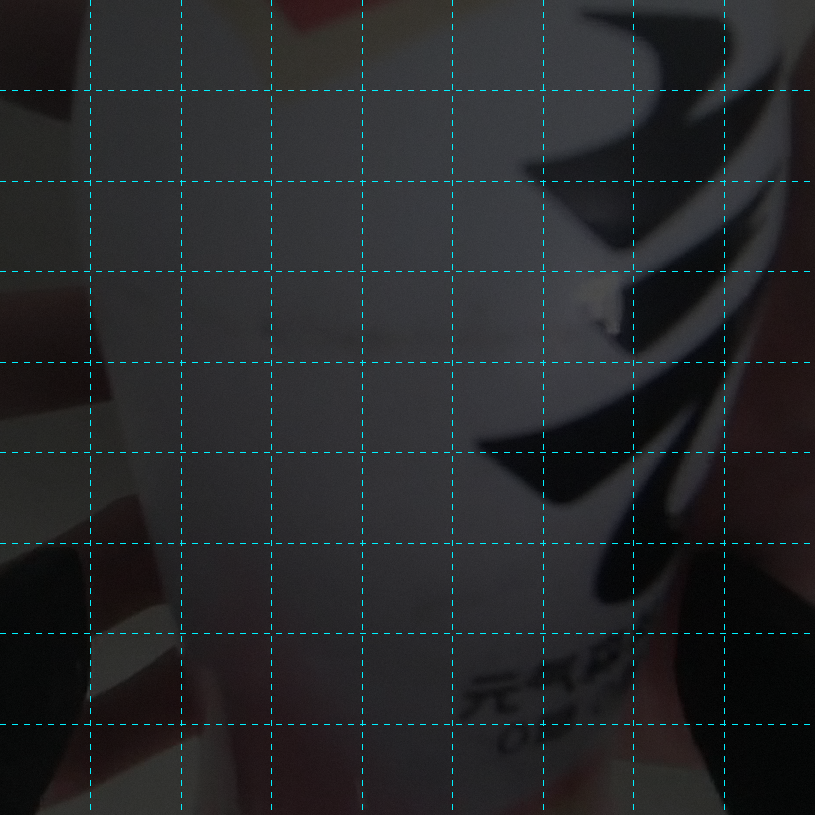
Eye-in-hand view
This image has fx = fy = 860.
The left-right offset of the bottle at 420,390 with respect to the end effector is 1 millimeter right.
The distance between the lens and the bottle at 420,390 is 68 millimeters.
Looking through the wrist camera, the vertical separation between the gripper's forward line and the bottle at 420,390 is 49 millimeters up.
